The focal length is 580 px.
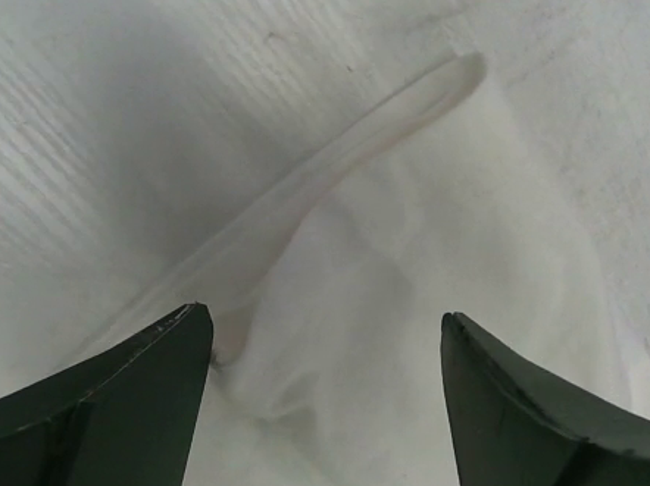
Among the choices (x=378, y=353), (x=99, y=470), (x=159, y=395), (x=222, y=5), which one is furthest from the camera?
(x=378, y=353)

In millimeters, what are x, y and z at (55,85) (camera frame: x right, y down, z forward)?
(-66, -38, 144)

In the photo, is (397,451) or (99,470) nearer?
(99,470)

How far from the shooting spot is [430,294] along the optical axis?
187 millimetres

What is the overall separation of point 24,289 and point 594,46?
0.585 ft

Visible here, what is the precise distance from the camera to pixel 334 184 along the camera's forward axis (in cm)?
16.7

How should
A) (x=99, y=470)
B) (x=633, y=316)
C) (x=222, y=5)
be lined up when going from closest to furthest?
(x=99, y=470), (x=222, y=5), (x=633, y=316)

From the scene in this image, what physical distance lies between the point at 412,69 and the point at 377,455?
131mm

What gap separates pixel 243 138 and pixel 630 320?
156mm

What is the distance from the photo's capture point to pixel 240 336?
176 millimetres

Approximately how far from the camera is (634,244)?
199 millimetres

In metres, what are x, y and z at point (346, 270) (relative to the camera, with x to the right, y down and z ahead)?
(0.007, 0.009, 0.177)

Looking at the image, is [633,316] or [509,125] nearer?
[509,125]

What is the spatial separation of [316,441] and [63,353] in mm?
86

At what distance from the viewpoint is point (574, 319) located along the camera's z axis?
8.01 inches

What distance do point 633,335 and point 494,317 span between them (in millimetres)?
61

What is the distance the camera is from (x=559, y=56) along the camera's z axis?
0.557ft

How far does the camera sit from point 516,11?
16.3 centimetres

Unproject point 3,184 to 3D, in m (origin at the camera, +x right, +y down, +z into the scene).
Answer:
(-0.081, -0.015, 0.148)

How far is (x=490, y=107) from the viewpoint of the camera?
0.170 metres

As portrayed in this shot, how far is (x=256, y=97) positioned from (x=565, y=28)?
9.3 cm

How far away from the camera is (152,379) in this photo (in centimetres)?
10.8

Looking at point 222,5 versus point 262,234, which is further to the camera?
point 262,234
